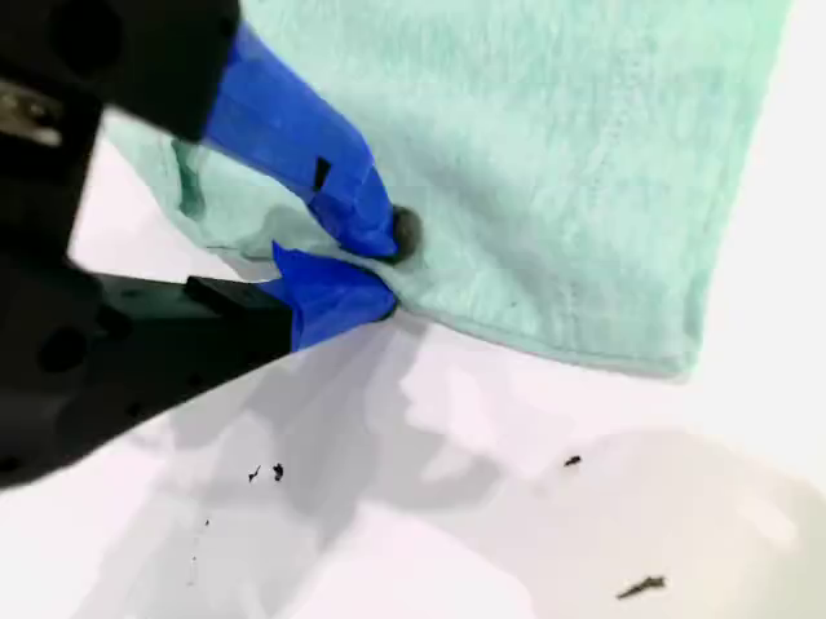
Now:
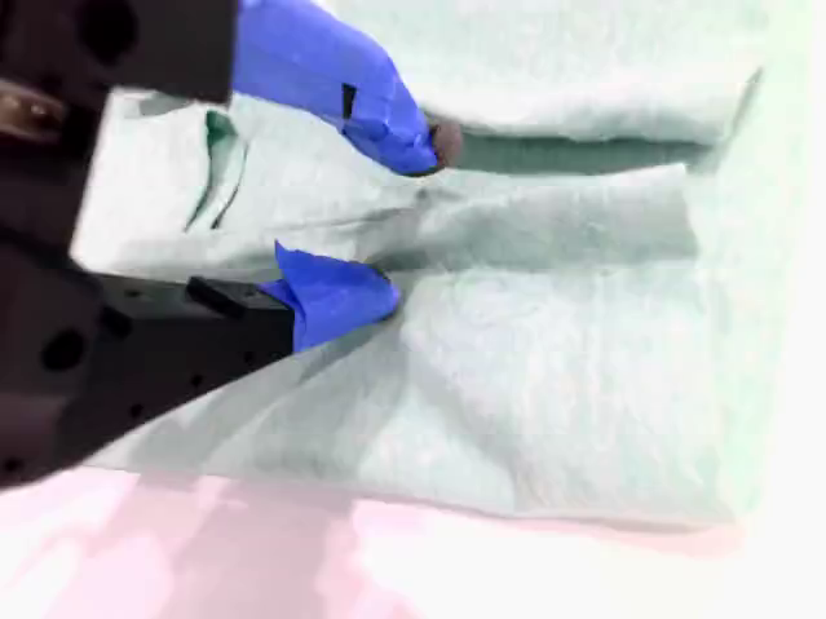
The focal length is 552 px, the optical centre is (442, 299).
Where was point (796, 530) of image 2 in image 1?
out of view
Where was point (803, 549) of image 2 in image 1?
out of view
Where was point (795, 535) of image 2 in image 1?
out of view
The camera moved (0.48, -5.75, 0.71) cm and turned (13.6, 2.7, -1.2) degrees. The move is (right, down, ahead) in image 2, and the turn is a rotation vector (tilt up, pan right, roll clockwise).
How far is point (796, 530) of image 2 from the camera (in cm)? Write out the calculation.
Same point in image 1: out of view, so can't triangulate
Depth by eye ~ 10.5 cm
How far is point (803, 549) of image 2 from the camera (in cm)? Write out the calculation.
Same point in image 1: out of view, so can't triangulate
Depth by eye ~ 10.4 cm
